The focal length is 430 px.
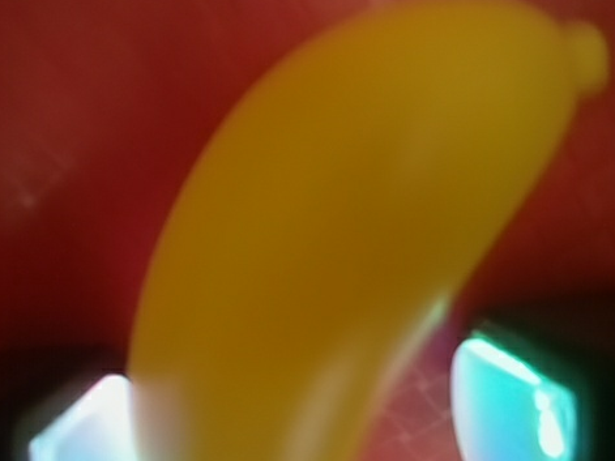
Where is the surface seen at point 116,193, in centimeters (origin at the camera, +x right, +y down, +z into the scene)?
(-2.7, -0.5, 6.0)

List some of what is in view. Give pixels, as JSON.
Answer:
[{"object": "banana", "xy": [347, 225]}]

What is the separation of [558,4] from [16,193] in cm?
8.0

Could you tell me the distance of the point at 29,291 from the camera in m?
0.064

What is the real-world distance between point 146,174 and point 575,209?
0.065 m

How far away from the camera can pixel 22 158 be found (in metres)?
0.057

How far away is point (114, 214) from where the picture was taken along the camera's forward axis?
6.1 cm

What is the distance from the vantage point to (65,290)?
2.54 inches

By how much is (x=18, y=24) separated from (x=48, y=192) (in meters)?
0.023

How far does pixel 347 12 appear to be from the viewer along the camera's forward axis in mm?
55

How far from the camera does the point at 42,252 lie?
2.45 inches

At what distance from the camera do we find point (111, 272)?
0.210 feet

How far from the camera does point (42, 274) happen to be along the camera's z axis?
6.3 centimetres

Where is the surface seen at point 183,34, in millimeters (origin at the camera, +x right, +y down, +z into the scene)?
(-16, -25, 54)

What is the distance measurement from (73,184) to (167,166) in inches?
0.54
